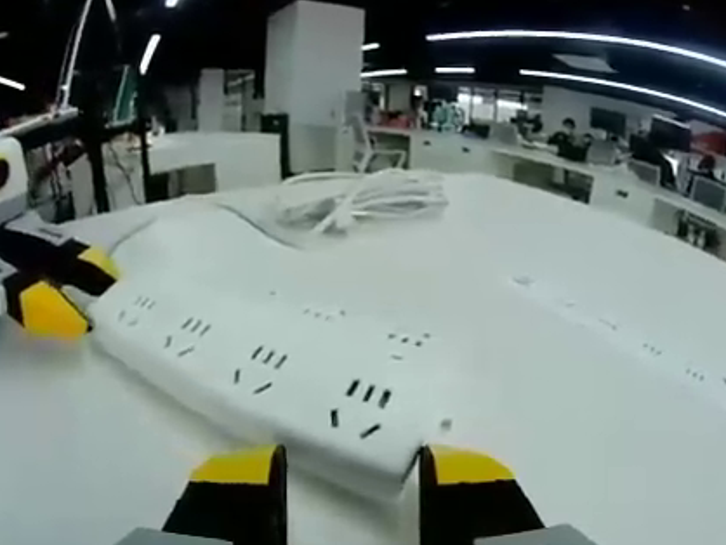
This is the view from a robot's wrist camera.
Input: Which is the more faraway one, the spot at column 310, row 58 or the spot at column 405, row 198? Tell me briefly.
Output: Farther: the spot at column 310, row 58
Input: Tell me how far it is between the spot at column 310, row 58 and the spot at column 405, row 198. Tell me briefly.
Output: Roughly 4.54 metres in a straight line.
Input: Find the distance between the spot at column 579, row 144 and the camera. Tell me briefly.
Output: The camera is 2.44 metres from the spot at column 579, row 144.
Input: i need the depth for the spot at column 348, row 143
Tell me briefly.
Output: The spot at column 348, row 143 sits about 3.64 metres away.
